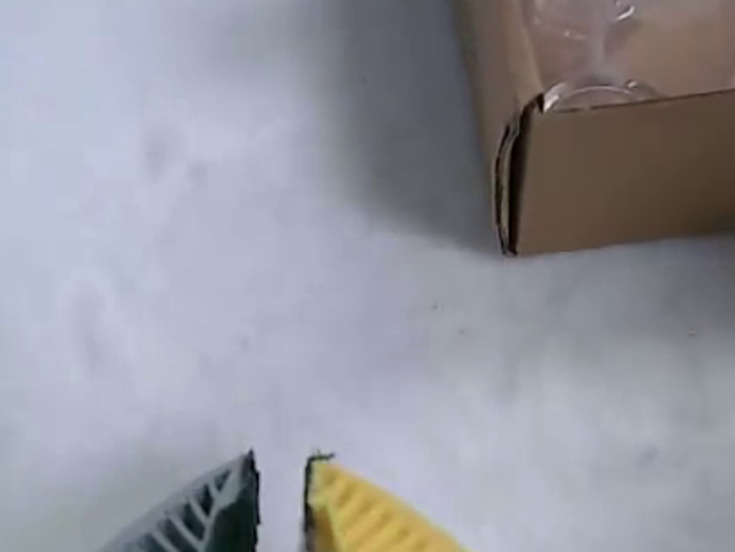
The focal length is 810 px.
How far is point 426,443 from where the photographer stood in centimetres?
16.3

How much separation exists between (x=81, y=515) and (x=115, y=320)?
0.045m

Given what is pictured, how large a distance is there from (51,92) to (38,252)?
0.051 metres

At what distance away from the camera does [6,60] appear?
23.1 cm

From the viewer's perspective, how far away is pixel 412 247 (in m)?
0.184

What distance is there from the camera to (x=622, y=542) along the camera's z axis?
0.492 ft

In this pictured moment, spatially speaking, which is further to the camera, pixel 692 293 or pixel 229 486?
pixel 692 293

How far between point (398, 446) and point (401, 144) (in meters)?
0.074

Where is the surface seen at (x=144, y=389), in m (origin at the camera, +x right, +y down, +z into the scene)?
(-0.050, 0.025, 0.177)

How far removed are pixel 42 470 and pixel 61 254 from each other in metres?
0.054

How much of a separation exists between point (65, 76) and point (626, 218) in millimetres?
153

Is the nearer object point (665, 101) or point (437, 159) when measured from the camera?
point (665, 101)

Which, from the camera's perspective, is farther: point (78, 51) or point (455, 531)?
point (78, 51)

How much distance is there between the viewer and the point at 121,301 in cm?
18.9

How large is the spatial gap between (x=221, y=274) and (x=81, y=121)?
0.215ft

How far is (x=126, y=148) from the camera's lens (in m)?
0.210

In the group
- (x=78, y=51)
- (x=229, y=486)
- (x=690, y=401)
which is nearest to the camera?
(x=229, y=486)

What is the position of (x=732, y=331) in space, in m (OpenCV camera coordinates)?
(0.072, 0.011, 0.165)

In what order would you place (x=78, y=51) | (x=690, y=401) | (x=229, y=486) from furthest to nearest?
(x=78, y=51) → (x=690, y=401) → (x=229, y=486)

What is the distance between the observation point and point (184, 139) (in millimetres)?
208

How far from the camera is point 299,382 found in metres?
0.173

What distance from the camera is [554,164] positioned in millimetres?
151

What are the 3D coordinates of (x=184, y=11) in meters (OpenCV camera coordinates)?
(-0.051, -0.073, 0.229)
